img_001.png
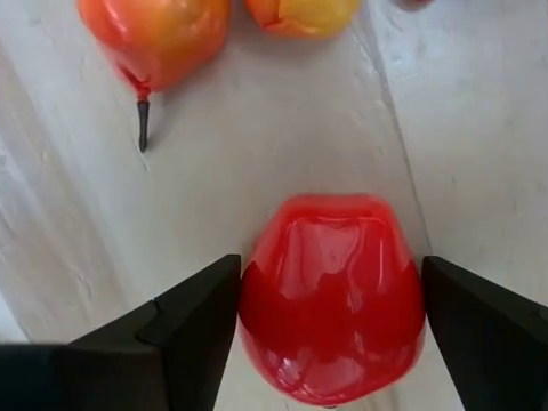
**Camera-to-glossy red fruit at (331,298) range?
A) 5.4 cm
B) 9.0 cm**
B)

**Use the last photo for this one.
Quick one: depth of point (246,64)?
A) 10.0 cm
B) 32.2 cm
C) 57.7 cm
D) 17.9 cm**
A)

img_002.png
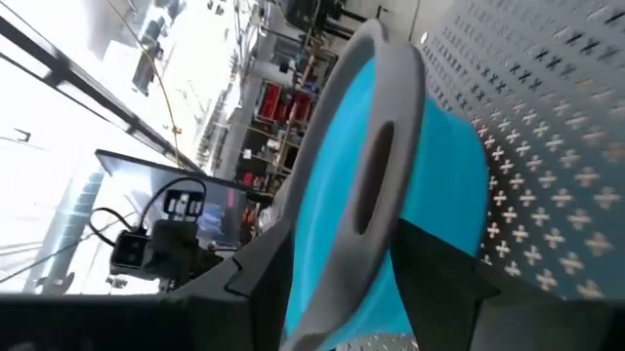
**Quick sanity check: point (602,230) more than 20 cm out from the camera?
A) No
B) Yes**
A)

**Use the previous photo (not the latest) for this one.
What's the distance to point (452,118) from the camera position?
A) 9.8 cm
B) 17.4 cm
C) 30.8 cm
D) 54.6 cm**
A)

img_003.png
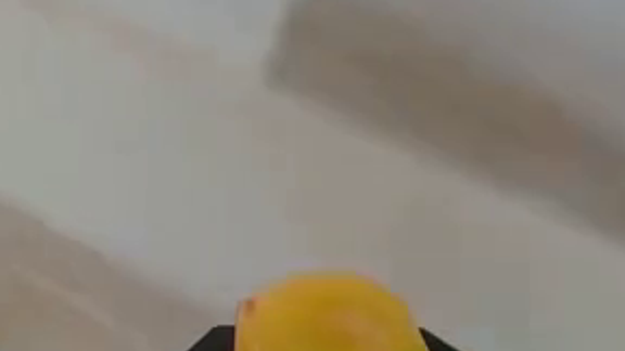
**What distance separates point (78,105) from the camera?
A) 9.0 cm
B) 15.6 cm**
B)

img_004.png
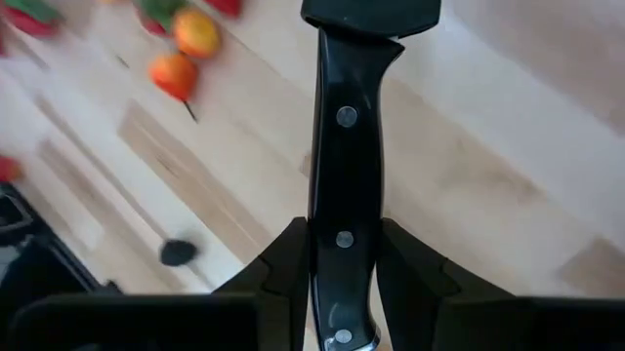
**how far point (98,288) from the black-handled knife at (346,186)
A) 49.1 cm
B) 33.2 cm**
B)

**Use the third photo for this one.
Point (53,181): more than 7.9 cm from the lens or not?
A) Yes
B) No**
A)

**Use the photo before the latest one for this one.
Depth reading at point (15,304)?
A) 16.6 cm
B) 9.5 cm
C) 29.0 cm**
A)

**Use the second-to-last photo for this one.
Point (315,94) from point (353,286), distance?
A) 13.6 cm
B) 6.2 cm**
B)

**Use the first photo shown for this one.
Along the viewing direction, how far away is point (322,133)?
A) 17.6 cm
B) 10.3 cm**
B)

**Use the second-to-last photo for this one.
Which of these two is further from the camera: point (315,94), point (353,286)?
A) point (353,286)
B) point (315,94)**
B)

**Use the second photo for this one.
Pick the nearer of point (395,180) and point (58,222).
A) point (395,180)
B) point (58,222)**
A)

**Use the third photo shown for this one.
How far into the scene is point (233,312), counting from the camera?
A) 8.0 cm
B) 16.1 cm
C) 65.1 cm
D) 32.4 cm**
B)

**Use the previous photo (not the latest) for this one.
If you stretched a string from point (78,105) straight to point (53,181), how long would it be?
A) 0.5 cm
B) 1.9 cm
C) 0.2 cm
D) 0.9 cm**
B)

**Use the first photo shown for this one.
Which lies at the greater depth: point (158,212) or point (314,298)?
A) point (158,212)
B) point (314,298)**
A)

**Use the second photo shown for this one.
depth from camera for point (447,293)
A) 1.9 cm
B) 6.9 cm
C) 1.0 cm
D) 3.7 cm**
B)

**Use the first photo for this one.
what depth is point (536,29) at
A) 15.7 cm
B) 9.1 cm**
B)

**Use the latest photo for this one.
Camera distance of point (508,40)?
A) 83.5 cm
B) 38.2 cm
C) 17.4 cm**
C)

